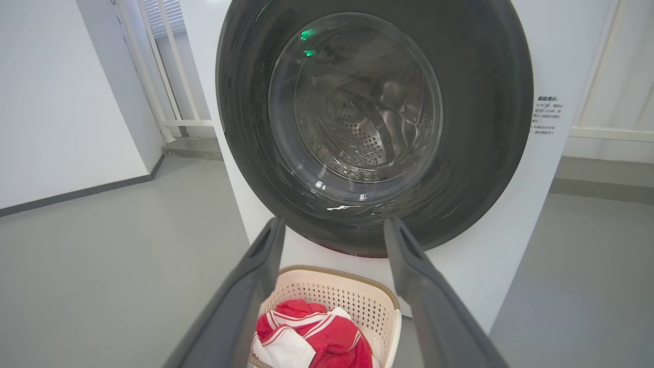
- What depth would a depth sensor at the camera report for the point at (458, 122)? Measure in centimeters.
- Roughly 30.6 cm.
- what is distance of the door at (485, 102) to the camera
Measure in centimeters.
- It's about 27.3 cm away.
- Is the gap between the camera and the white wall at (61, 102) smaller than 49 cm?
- Nope.
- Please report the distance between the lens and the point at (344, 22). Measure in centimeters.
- The camera is 33.6 cm from the point at (344, 22).
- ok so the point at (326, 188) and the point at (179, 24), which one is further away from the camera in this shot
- The point at (179, 24) is further.
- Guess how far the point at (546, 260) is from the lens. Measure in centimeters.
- 66.7 cm or so.
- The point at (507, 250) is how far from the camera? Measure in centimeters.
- Looks like 37.9 cm.
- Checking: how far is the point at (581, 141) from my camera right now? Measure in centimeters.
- I'd estimate 97.3 cm.
